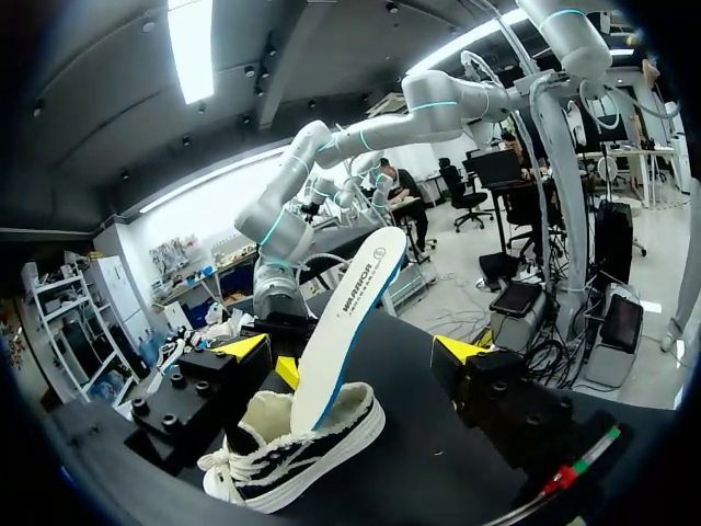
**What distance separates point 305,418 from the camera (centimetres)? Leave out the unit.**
17.8

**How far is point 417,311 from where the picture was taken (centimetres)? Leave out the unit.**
182.3

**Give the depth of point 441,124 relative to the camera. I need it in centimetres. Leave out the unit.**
43.5

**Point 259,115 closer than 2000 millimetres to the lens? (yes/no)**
no

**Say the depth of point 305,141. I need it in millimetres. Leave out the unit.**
530

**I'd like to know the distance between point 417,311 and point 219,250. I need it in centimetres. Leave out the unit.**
388.2

